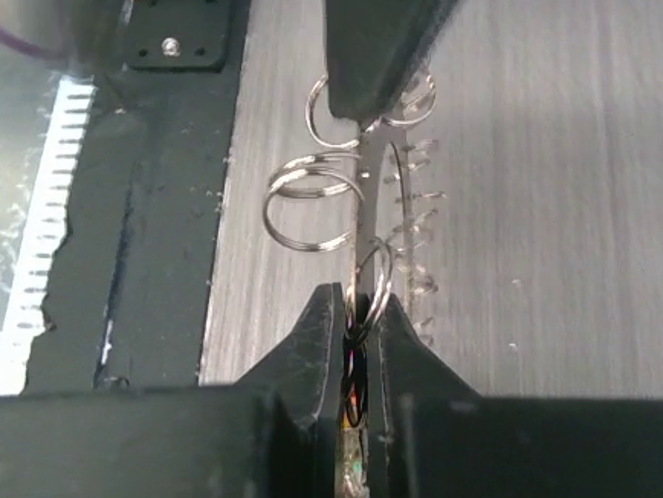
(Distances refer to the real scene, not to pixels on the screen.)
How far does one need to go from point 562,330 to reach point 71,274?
0.937 ft

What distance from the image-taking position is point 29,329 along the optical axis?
1.200 feet

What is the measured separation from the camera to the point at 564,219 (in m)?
0.322

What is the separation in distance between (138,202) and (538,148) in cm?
24.2

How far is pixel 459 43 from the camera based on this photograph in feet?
1.193

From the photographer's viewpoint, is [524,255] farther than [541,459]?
Yes

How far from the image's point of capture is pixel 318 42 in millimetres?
385

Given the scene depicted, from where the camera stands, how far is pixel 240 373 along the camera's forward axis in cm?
33.5

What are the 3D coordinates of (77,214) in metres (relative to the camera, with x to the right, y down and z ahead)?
(-0.157, -0.022, 0.380)

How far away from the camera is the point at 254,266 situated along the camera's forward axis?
351 millimetres

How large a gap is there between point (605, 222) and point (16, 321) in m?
0.346

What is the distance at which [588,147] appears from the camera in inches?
12.99

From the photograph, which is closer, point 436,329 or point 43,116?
point 436,329

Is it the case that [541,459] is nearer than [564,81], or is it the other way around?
[541,459]

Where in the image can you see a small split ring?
[370, 272]

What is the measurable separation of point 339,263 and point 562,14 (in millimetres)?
207

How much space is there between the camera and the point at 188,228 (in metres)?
0.364

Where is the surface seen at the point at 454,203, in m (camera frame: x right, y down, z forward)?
(0.070, -0.026, 0.337)
